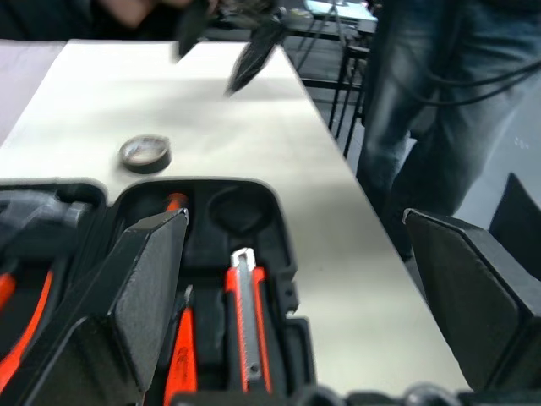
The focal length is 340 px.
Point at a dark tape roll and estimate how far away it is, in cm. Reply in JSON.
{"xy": [145, 154], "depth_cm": 36.1}
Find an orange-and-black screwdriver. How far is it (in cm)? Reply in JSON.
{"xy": [183, 370], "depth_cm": 19.1}
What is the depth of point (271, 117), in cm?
44.1
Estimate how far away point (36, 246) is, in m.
0.233
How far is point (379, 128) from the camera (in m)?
0.890
